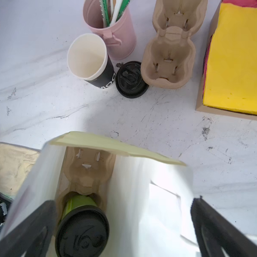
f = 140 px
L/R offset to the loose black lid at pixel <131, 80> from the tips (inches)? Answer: right: 1.1 in
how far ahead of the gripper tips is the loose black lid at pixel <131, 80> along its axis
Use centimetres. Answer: about 30.6 cm
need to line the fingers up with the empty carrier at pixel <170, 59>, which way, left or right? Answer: right
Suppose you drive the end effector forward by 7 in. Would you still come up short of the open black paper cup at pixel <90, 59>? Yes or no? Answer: yes
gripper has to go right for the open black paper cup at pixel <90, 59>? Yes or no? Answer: no
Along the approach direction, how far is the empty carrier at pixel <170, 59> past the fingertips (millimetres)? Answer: about 306 mm
